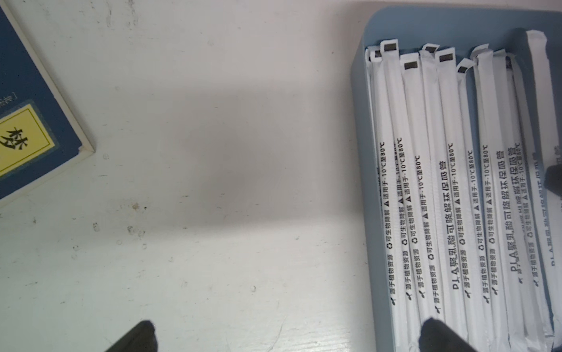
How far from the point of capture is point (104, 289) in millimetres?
183

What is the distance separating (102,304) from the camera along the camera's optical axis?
18.2 centimetres

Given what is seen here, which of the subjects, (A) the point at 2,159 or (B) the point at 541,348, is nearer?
(A) the point at 2,159

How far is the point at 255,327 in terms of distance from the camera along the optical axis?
0.189 m

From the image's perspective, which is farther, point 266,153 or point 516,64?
point 516,64

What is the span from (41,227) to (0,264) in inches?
1.21

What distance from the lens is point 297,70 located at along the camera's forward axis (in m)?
0.212

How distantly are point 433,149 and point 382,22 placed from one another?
0.099 m

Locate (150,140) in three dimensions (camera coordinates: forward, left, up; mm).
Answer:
(196, 92, 23)

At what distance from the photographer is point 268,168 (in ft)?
0.662

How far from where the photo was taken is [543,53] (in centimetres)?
20.8

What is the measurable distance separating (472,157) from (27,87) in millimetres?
327

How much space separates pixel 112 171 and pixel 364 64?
0.187 meters

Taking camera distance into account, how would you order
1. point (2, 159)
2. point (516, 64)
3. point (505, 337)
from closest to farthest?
point (2, 159)
point (505, 337)
point (516, 64)

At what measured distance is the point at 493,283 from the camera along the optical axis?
20.5 cm

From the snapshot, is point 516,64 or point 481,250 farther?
point 516,64

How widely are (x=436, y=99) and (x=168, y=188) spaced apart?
0.220m

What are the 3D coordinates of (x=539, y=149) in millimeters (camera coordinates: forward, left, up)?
(213, -219, 21)

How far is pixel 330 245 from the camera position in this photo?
0.200 meters

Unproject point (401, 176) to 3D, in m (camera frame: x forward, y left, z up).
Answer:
(0.204, -0.096, -0.001)

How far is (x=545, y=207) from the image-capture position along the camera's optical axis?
21.7cm

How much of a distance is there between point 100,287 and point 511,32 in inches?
14.05

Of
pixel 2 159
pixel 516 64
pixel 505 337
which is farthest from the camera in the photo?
pixel 516 64
